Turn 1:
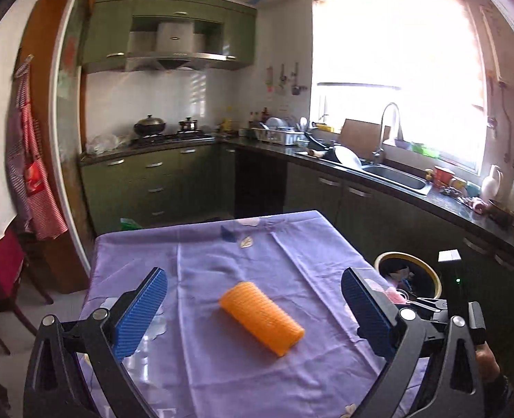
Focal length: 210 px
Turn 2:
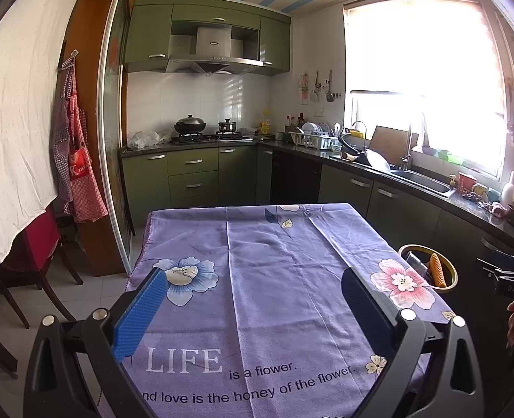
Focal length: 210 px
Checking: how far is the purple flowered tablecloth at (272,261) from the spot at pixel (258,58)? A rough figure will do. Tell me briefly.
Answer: They're about 217 centimeters apart.
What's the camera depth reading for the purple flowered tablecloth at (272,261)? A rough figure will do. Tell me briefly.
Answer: About 43 centimeters.
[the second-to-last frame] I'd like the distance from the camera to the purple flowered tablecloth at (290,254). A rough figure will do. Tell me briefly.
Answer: It's roughly 47 centimeters from the lens.
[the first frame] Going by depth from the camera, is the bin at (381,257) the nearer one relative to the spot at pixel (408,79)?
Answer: yes
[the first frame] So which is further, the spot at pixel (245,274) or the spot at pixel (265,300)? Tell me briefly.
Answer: The spot at pixel (245,274) is more distant.
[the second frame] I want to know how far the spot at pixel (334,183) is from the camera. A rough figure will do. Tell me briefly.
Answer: The spot at pixel (334,183) sits about 123 centimeters away.
